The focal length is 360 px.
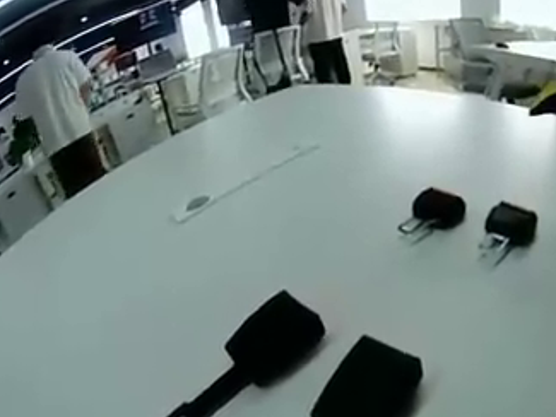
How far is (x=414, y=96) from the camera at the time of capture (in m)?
0.814

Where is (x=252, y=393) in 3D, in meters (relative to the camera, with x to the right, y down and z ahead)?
(-0.026, 0.143, 0.260)

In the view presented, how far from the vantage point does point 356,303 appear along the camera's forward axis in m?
0.311

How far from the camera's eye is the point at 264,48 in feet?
9.862

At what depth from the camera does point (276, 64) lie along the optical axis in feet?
10.060

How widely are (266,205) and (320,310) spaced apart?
0.219m

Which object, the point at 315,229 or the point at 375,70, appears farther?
the point at 375,70

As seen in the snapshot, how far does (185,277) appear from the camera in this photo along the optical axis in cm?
41.5

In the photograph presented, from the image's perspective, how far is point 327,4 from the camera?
2.999 m

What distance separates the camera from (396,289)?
0.310 meters

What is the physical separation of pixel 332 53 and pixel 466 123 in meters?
2.868

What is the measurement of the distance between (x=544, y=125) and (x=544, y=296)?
490mm

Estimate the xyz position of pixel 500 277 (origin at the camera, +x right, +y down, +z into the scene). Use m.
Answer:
(0.204, 0.059, 0.285)

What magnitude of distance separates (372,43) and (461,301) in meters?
4.378

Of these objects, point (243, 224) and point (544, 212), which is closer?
point (544, 212)

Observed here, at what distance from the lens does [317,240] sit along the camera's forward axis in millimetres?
406

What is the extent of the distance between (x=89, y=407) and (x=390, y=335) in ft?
0.987

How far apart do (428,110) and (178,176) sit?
0.529 metres

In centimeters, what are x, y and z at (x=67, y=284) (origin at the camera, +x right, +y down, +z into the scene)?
(-33.9, 9.7, 49.7)

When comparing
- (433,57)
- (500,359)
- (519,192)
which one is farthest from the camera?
(433,57)

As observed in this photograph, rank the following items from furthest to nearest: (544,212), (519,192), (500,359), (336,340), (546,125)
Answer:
1. (546,125)
2. (519,192)
3. (544,212)
4. (336,340)
5. (500,359)

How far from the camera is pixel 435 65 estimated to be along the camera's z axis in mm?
4003

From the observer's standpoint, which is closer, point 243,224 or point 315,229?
point 315,229
